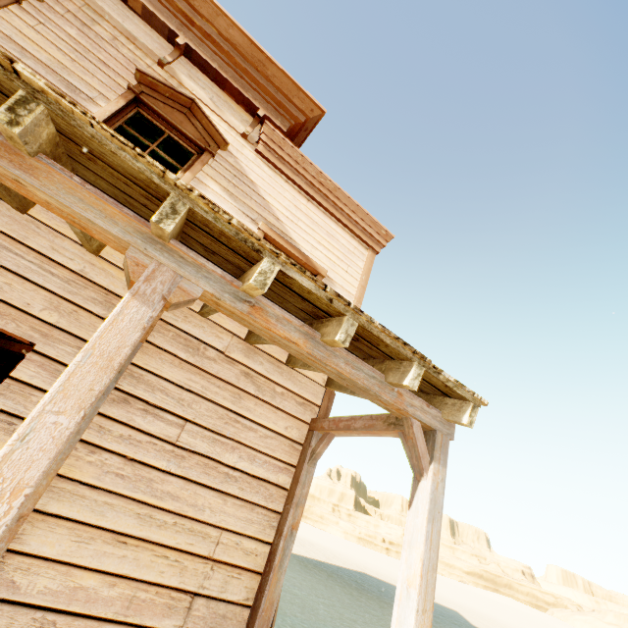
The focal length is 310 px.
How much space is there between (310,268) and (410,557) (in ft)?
12.3

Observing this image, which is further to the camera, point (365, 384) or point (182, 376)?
point (182, 376)

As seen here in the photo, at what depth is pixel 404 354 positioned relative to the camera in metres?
2.23

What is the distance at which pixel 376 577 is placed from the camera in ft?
77.6

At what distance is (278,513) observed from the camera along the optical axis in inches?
142

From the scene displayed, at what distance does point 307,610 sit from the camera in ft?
29.3

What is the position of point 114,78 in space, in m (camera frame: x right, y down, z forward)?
(-2.58, -3.03, 4.05)

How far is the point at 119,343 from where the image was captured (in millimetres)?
1511

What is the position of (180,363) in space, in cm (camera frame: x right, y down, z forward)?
(-149, 55, 349)

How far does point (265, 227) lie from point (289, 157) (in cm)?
153

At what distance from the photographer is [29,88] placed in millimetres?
1384

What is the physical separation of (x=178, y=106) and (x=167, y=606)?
5.84 metres

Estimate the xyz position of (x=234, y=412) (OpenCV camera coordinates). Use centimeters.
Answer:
(-93, 115, 366)

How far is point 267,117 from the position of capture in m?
5.17

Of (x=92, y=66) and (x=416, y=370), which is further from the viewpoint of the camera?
(x=92, y=66)

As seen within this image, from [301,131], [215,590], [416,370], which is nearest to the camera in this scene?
[416,370]

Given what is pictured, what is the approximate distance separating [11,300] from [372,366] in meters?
3.29

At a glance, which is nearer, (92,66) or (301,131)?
(92,66)

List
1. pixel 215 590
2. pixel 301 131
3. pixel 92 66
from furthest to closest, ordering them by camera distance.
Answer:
pixel 301 131 → pixel 92 66 → pixel 215 590

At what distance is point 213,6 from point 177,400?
5716 millimetres

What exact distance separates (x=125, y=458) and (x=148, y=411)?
0.45 m

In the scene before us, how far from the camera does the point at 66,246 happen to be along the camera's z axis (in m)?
3.21

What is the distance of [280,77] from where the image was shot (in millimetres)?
5172
